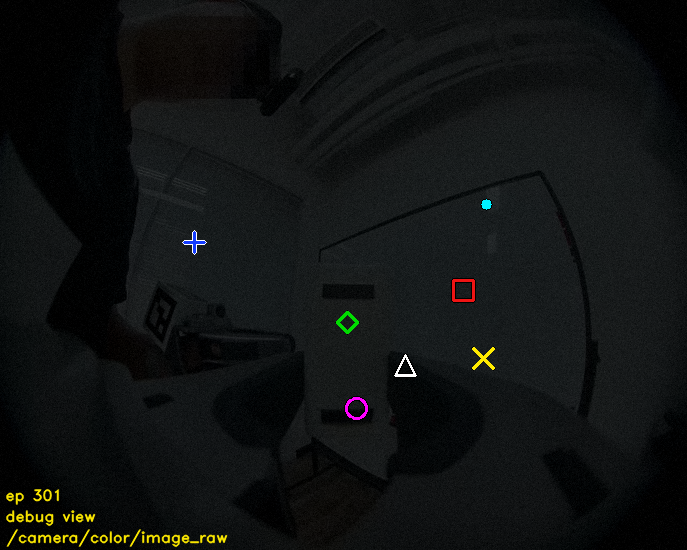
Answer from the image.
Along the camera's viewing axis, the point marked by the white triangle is 0.08 meters out.
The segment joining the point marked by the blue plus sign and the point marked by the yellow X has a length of 1.63 meters.
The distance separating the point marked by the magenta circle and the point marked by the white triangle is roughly 0.05 meters.
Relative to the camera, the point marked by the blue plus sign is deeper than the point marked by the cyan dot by 0.41 meters.
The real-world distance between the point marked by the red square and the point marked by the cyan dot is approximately 0.34 meters.
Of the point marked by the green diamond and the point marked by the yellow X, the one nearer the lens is the point marked by the green diamond.
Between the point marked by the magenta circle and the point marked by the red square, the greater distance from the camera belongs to the point marked by the red square.
